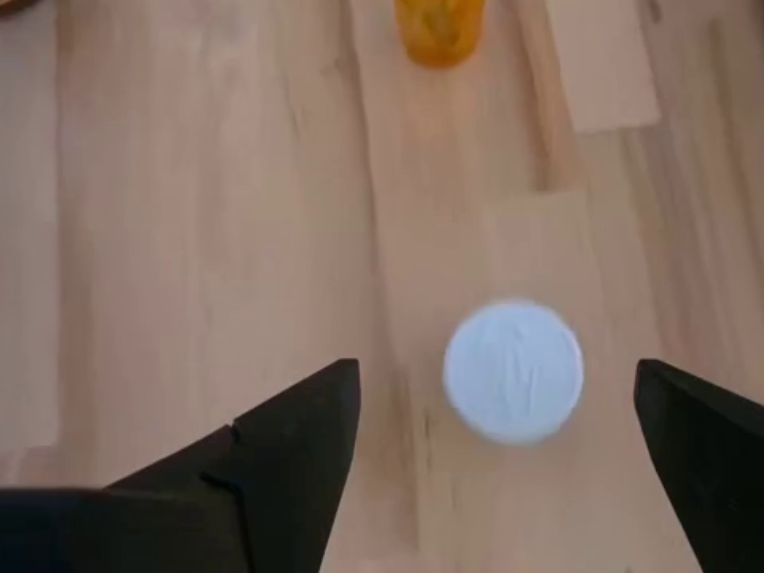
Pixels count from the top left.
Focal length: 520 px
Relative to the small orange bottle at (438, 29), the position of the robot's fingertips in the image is lower.
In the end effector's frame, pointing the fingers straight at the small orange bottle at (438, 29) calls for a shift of 1.7 cm left and 8.2 cm up.
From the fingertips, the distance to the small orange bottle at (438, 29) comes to 16.4 cm.
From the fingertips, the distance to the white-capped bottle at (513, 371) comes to 3.1 cm.
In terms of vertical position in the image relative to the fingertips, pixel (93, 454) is further down.
